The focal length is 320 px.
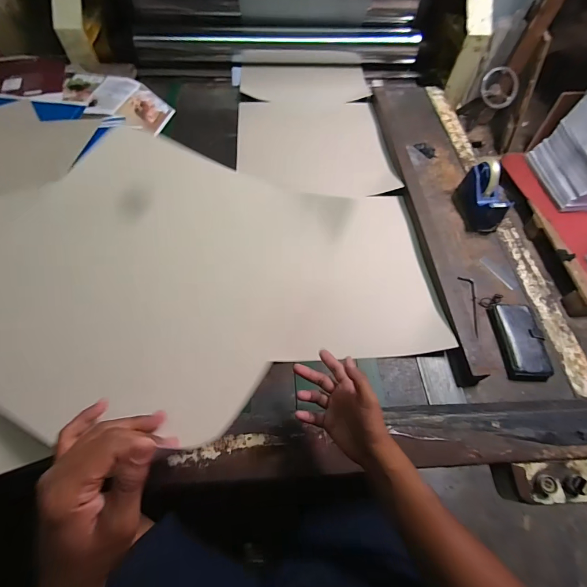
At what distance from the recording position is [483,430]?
0.56m

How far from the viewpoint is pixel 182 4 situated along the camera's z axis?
3.580 feet

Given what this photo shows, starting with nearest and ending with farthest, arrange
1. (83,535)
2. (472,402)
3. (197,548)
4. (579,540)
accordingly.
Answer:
1. (83,535)
2. (197,548)
3. (472,402)
4. (579,540)

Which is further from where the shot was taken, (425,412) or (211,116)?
(211,116)

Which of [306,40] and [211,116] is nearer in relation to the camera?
[211,116]

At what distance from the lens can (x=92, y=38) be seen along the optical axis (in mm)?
1022

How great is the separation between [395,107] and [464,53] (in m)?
0.29

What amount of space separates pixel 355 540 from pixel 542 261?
1.96 m

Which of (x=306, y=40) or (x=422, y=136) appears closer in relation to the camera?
(x=422, y=136)

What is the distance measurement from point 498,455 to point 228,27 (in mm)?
1476

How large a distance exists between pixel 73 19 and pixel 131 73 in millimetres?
204

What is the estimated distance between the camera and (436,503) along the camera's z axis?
39.2 cm

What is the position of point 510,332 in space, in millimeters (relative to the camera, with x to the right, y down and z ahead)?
(444, 79, 666)

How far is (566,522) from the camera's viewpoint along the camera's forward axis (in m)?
1.16

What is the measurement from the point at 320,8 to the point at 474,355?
1.22 m

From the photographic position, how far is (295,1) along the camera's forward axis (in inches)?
42.38

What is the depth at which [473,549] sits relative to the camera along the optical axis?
0.37 m

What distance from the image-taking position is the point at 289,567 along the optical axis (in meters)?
0.51

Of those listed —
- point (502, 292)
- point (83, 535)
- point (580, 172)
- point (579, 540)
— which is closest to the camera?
point (83, 535)

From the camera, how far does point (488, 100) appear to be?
1084 millimetres

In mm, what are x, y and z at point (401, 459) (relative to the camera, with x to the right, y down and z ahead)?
(136, 210, 410)

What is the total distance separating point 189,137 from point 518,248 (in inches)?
38.11

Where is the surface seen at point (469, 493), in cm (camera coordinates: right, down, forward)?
(65.3, 74.4, 120.3)
